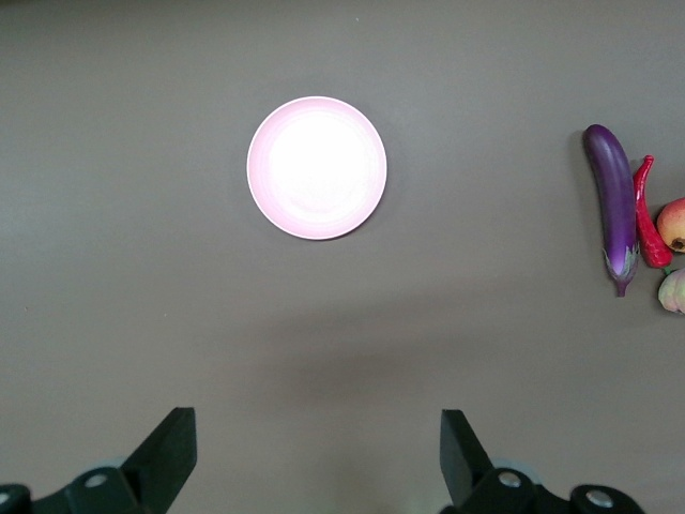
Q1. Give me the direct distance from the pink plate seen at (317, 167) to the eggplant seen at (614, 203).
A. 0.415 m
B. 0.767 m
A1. A

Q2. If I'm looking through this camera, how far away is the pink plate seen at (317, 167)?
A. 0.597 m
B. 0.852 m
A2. A

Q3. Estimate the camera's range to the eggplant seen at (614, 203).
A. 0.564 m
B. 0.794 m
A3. A

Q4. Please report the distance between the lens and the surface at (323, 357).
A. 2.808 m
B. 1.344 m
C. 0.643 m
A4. C

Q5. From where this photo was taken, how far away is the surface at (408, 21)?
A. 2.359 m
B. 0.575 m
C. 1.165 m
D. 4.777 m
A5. B

